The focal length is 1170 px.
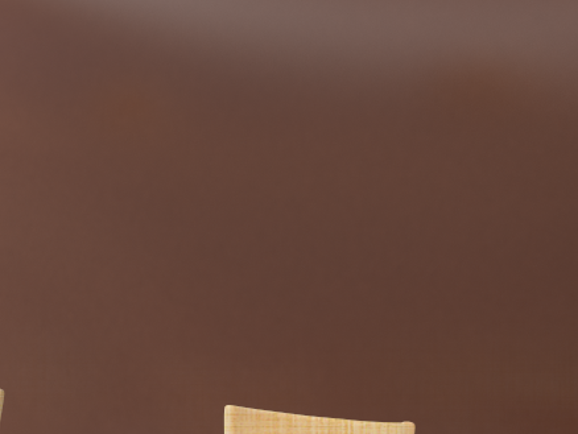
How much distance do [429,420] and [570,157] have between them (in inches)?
46.8

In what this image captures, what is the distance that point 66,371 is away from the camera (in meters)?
5.80

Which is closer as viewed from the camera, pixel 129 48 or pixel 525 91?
pixel 525 91

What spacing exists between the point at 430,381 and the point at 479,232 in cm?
64

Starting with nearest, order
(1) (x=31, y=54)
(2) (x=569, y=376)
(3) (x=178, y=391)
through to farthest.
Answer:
(2) (x=569, y=376)
(3) (x=178, y=391)
(1) (x=31, y=54)

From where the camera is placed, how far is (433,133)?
491cm

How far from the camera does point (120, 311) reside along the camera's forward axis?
568cm

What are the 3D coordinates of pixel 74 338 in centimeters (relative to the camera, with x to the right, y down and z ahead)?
(-108, 61, 579)

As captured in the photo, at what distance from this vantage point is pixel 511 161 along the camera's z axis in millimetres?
4690

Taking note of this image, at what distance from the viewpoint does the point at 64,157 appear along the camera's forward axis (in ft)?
19.3

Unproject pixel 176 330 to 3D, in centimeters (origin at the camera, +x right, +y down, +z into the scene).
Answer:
(-54, 54, 553)

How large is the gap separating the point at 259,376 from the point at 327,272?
58cm

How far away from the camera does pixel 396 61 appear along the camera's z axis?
504 cm

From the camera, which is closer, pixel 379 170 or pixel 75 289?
pixel 379 170

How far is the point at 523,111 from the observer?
4.67 meters

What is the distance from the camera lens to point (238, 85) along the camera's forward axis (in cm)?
546

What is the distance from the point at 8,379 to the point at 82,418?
0.50 meters

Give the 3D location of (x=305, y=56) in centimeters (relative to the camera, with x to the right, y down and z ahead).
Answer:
(7, -72, 529)

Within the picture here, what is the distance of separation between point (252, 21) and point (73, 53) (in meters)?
1.04

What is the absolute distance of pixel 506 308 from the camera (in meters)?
4.66

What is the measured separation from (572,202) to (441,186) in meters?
0.57

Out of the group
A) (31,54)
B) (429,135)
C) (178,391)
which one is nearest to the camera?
(429,135)

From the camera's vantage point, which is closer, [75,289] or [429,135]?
[429,135]
